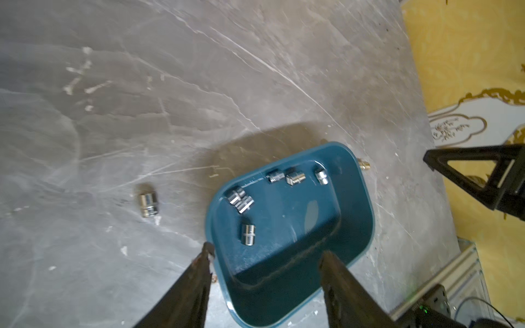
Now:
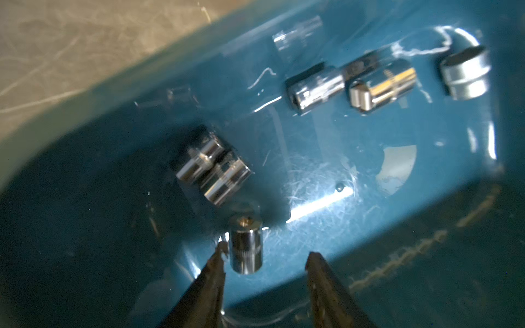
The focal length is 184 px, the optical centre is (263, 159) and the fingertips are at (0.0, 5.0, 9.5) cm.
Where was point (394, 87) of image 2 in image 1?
[298, 178]
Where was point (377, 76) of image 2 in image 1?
[294, 174]
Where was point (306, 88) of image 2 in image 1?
[272, 175]
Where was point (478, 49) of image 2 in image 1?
[323, 169]
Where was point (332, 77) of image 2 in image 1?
[280, 173]
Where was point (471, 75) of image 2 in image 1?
[322, 176]
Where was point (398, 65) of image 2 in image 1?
[299, 171]
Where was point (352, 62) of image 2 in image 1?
[286, 169]
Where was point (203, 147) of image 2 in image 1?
[238, 191]
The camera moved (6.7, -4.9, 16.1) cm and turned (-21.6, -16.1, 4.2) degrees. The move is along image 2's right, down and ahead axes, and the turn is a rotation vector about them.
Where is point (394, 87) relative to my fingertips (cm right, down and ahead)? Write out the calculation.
Match in image 1: (298, 178)
Lens distortion: small
Corrected for the turn = (298, 178) rotated by (21.6, 16.1, -4.2) degrees = (358, 100)
Parallax in x = 358 - 394 = -36 px
Pixels from centre = 358 - 263 = 95 px
Depth = (focal length * move right - pixels from centre * move ahead) / parallax = (184 * 6.7 - 95 * 16.1) / (-36) = (1232.8 - 1529.5) / (-36) = -296.7 / (-36) = 8.2 cm
Right of the camera ~ 5.9 cm
Down from the camera ~ -3.1 cm
From the fingertips = (right, down, depth) - fingertips = (5.9, -3.1, 8.2) - (0.0, 5.0, 9.5) = (5.9, -8.1, -1.3) cm
Between the fingers? no
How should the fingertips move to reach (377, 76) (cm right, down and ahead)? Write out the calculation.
Match in image 1: (294, 174)
Lens distortion: small
Corrected for the turn = (294, 174) rotated by (21.6, 16.1, -4.2) degrees = (353, 96)
Parallax in x = 353 - 377 = -24 px
Pixels from centre = 353 - 263 = 90 px
Depth = (focal length * move right - pixels from centre * move ahead) / parallax = (184 * 6.7 - 90 * 16.1) / (-24) = (1232.8 - 1449) / (-24) = -216.2 / (-24) = 9.0 cm
Right of the camera ~ 5.6 cm
Down from the camera ~ -3.8 cm
From the fingertips = (right, down, depth) - fingertips = (5.6, -3.8, 9.0) - (0.0, 5.0, 9.5) = (5.6, -8.8, -0.5) cm
Between the fingers? no
